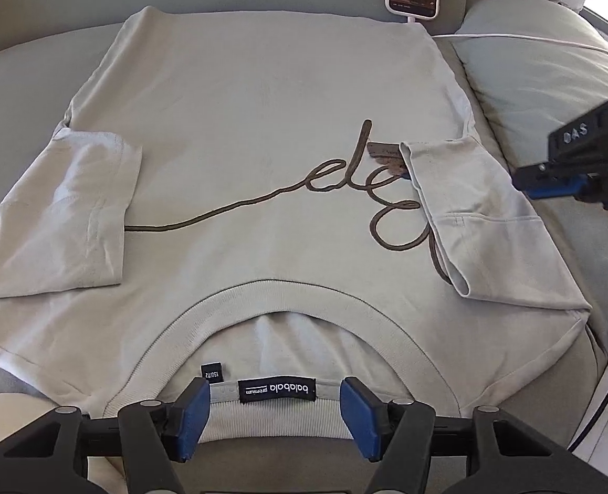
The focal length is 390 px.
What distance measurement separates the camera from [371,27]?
1.641 ft

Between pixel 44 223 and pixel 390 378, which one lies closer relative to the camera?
pixel 390 378

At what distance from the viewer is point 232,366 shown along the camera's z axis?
0.18m

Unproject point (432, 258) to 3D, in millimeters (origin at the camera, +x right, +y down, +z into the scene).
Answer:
(81, 6, 238)

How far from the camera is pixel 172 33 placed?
0.45 metres

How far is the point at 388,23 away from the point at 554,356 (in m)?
0.52

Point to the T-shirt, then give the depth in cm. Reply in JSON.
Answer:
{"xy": [262, 96], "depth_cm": 35.4}

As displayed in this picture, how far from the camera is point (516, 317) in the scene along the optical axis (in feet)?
0.71

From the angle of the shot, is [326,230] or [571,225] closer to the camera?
[326,230]

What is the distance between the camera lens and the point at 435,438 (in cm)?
8.6

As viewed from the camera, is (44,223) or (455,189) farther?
(455,189)

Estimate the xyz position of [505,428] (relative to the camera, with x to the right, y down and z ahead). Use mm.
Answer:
(50, 42, 78)

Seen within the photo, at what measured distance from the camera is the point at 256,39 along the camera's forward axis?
1.444ft

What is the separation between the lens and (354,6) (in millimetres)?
516

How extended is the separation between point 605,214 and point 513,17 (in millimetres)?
392

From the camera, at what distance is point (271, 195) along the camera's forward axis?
26.2 cm

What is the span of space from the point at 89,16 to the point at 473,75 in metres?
0.59

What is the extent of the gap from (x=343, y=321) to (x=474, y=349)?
0.08 meters
